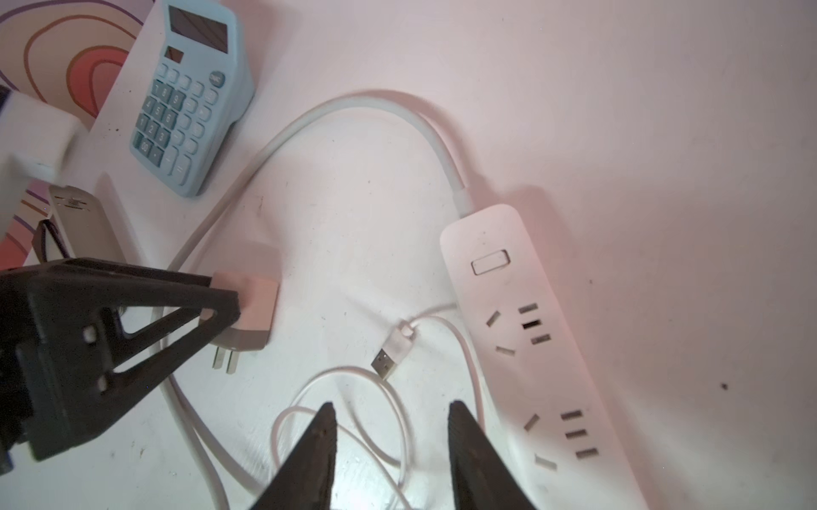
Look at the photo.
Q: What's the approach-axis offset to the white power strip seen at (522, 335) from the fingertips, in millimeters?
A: about 34 mm
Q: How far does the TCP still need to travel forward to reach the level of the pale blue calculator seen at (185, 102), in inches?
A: about 8 in
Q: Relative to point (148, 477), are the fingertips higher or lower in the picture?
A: higher
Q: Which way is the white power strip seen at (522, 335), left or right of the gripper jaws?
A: right
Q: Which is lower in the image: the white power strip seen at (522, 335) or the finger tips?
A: the finger tips
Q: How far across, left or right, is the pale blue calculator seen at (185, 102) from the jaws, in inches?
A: left: 7 in
